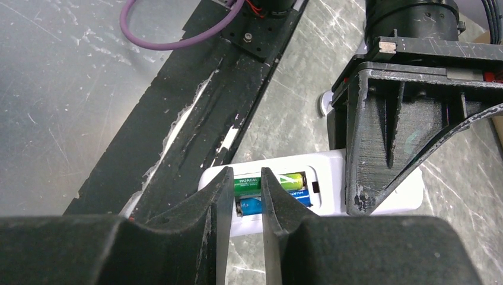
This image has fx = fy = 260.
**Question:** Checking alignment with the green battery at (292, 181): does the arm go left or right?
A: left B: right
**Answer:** B

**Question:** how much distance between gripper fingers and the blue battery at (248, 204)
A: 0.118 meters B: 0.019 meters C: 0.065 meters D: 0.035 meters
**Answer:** B

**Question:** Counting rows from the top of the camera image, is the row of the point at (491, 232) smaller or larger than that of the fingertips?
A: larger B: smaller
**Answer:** A

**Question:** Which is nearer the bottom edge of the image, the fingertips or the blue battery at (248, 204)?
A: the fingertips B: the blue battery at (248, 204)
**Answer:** B

